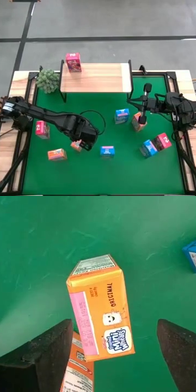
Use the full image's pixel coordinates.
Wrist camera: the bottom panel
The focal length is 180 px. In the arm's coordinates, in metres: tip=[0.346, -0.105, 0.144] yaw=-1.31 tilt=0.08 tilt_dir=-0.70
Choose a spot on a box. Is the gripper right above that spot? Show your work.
Box: pixel (98, 312)
Going straight down, the gripper lands at: (110, 311)
Gap right in the image ~ -0.009 m
Gap up in the image ~ -0.001 m
Image right, in the arm's axes = (cos(yaw), sin(yaw)) = (cos(-1.31), sin(-1.31)) = (0.258, -0.966)
Image up, in the arm's axes = (-sin(yaw), cos(yaw)) = (0.966, 0.258)
Move = gap right * image right + gap up * image up = -0.009 * (0.258, -0.966) + (-0.001) * (0.966, 0.258) = (-0.003, 0.008) m
Target = tip + move = (0.346, -0.105) + (-0.003, 0.008) = (0.343, -0.097) m
Length of the move = sqrt((-0.003)**2 + 0.008**2) = 0.009 m
Lined up (within 0.02 m)? 0.009 < 0.02, so yes
